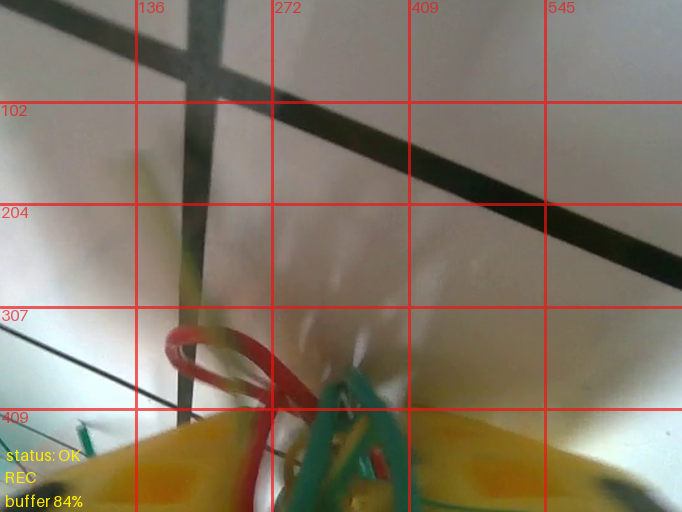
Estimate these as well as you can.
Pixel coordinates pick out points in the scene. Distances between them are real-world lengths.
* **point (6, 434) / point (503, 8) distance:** 0.28 meters.
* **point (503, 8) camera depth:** 0.04 meters.
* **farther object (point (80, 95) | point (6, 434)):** Point (6, 434).
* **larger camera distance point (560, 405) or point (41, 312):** Point (41, 312).
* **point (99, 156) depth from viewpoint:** 0.07 meters.
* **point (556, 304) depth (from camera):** 0.06 meters.
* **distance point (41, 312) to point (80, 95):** 0.07 meters.
